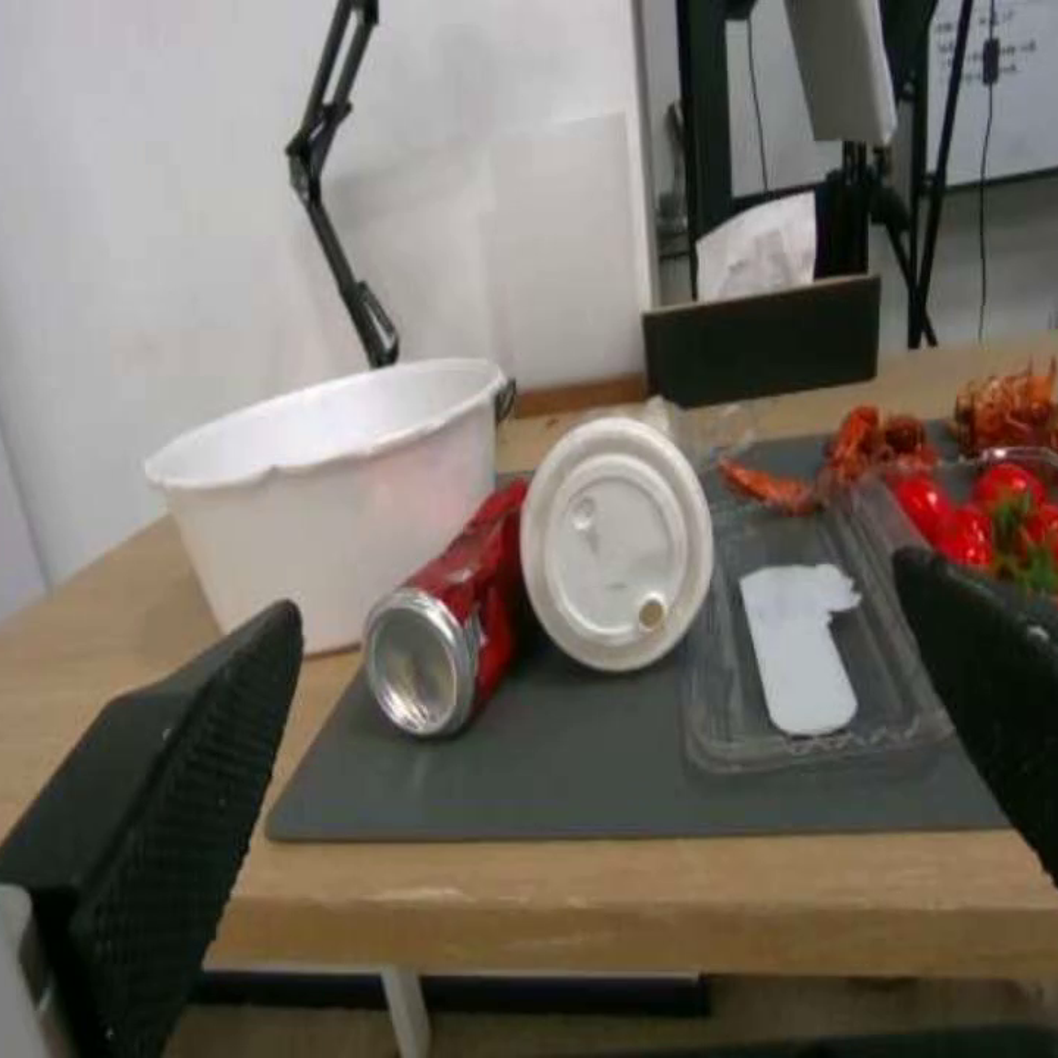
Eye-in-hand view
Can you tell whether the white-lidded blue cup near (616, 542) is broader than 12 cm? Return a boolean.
false
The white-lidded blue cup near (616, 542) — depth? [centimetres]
33.0 cm
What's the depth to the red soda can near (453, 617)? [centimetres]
31.2 cm
